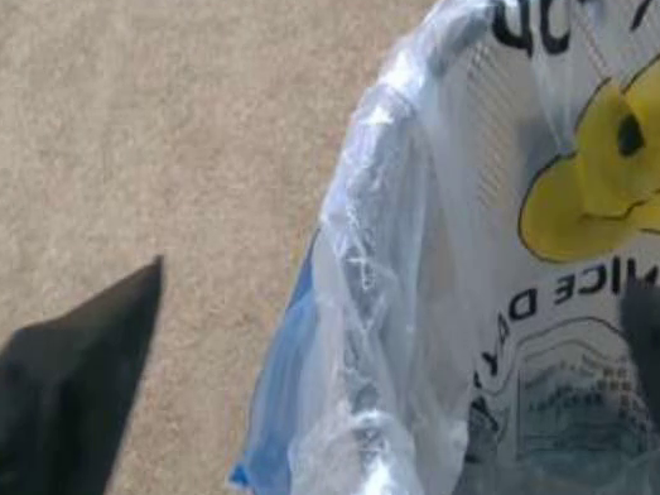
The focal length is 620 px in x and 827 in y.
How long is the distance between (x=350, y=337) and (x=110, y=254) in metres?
0.375

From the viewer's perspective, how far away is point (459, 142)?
222 millimetres

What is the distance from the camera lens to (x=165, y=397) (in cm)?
43.7

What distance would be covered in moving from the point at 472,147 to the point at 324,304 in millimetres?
88

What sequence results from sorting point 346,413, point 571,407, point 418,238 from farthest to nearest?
point 571,407
point 418,238
point 346,413

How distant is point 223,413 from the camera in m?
0.427

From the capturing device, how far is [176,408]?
0.432 m

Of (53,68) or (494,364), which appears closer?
(494,364)

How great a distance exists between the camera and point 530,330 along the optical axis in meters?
0.317

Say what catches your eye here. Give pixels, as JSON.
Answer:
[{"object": "bin", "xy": [398, 375]}]

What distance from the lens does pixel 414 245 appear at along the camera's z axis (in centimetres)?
20.8

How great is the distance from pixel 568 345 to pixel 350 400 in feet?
0.724

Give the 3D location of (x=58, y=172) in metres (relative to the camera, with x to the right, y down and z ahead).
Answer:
(-0.232, -0.048, 0.531)

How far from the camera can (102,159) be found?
531 millimetres

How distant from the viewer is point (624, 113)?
0.247m

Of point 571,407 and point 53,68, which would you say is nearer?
point 571,407

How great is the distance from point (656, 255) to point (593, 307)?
3.8 cm

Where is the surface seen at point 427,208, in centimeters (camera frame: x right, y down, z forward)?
(3.5, -1.0, 21.6)
